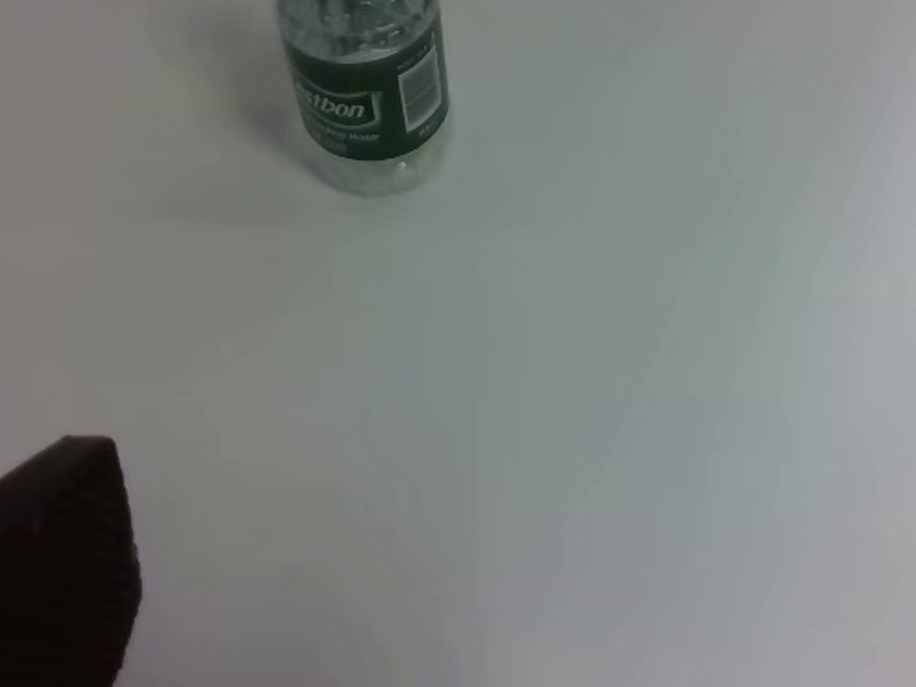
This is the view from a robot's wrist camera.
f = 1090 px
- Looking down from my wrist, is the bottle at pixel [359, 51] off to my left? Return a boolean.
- true
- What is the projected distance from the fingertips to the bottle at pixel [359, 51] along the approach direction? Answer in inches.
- 11.0 inches
